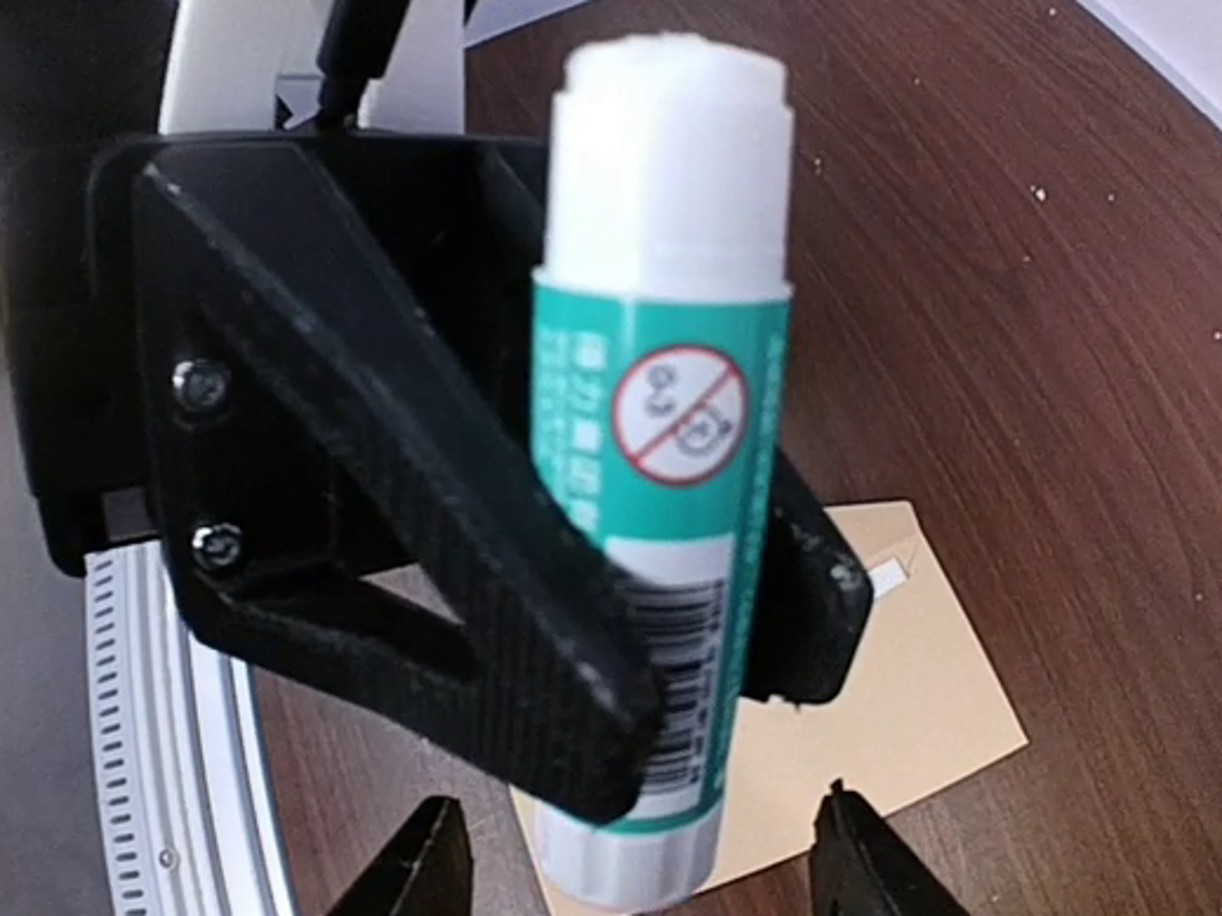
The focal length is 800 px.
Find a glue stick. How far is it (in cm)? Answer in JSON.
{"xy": [660, 309], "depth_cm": 5.2}
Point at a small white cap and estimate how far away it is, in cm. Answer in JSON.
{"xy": [672, 121], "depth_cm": 5.1}
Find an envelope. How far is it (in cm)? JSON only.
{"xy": [924, 719], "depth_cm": 31.2}
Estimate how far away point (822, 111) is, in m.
0.499
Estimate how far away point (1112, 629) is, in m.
0.310
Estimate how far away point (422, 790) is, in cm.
33.9
